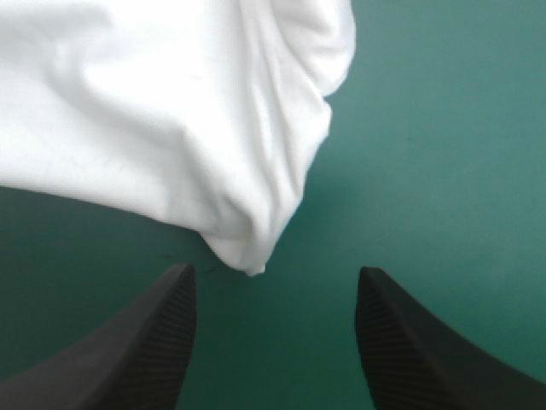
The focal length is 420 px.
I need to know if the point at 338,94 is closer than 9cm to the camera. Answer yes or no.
no
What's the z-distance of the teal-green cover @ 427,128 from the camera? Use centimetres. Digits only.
18
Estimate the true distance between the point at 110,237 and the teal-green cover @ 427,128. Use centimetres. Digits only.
14
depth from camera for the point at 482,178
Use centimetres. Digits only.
18
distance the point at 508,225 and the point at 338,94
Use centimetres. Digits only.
10
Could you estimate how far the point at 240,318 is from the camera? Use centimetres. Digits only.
19
